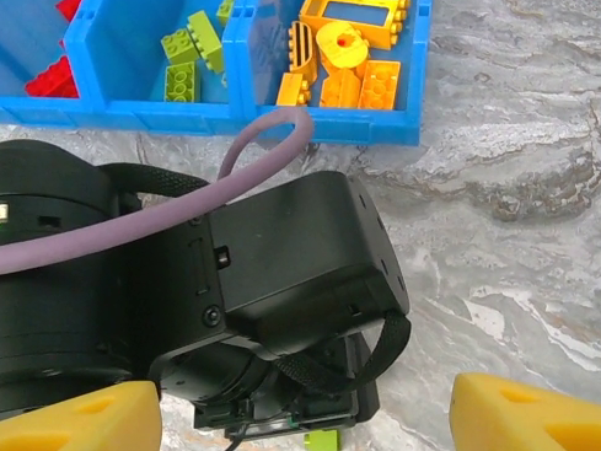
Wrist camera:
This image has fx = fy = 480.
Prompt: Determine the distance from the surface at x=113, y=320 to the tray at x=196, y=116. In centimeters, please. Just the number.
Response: 32.1

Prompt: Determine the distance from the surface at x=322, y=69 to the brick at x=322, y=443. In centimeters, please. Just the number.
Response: 34.5

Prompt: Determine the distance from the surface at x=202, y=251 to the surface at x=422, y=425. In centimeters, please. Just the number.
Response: 26.1

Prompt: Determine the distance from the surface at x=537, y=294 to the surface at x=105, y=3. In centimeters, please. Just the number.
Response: 44.9

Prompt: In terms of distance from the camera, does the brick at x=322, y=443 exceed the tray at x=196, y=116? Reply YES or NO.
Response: NO

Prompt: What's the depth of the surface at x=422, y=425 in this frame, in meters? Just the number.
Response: 0.350

